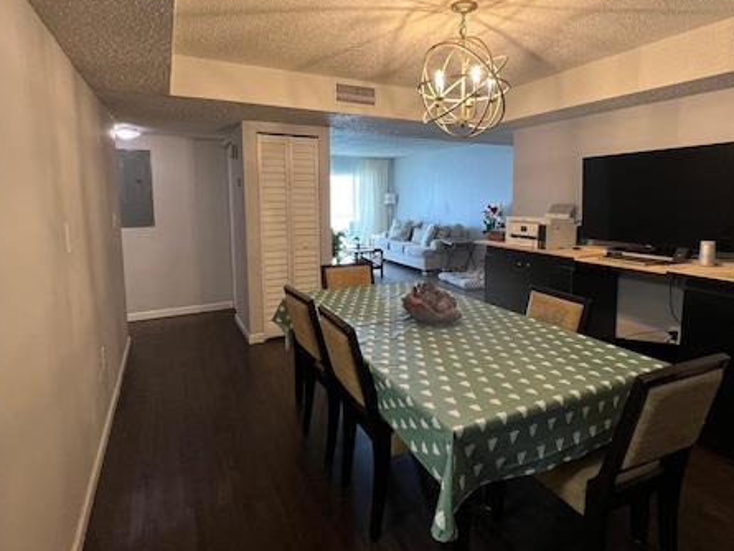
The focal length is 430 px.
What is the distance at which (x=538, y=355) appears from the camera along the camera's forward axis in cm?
171

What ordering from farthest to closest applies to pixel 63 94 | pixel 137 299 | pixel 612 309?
pixel 137 299 > pixel 612 309 > pixel 63 94

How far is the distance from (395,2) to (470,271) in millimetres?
5343

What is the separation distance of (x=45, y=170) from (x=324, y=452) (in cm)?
185

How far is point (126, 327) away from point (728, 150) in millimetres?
4850

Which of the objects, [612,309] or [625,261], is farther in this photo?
[612,309]

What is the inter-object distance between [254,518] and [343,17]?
2.44 m

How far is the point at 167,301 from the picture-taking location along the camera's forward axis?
517cm

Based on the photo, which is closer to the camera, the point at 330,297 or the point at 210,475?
the point at 210,475

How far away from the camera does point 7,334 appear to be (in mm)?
1243

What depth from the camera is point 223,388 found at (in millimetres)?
3296

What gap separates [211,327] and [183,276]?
0.85 metres

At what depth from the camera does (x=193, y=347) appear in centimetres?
416

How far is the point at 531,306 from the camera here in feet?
7.96

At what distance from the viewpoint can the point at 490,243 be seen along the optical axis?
388 centimetres

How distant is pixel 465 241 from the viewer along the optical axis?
667cm

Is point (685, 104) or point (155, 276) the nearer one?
point (685, 104)

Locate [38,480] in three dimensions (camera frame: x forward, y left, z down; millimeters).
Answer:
(1451, 980, 609)

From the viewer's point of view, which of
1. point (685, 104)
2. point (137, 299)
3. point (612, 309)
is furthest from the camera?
point (137, 299)

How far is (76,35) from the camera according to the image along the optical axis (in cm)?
186

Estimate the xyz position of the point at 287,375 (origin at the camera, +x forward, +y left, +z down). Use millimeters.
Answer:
(3489, 591, 754)

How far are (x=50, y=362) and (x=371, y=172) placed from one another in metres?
8.37

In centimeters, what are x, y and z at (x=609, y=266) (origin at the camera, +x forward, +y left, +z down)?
(280, -165, -7)
